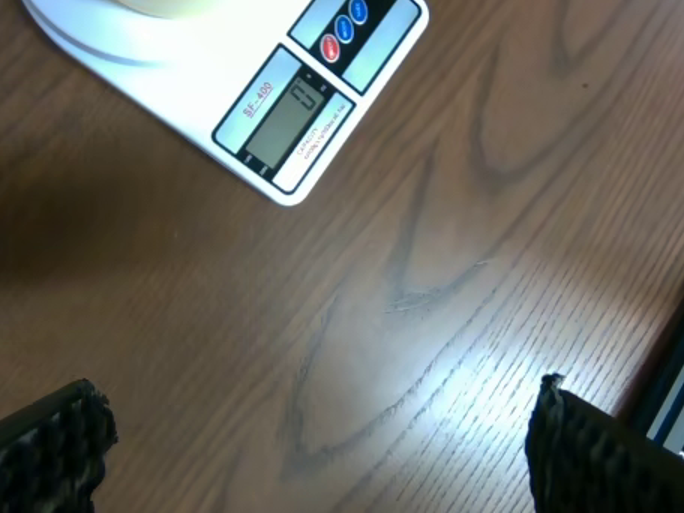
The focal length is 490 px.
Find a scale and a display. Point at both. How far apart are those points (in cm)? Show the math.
Scale: pixel (263, 72), depth ≈ 27.1 cm
Display: pixel (296, 108), depth ≈ 27.6 cm
Offset across the image ≈ 2.6 cm
Depth offset = 27.6 - 27.1 = 0.5 cm
Total distance = sqrt(offset across the image^2 + depth offset^2) = sqrt(2.6^2 + 0.5^2) = 2.6 cm
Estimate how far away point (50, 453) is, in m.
0.083
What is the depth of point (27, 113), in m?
0.274
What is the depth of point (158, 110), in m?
0.262
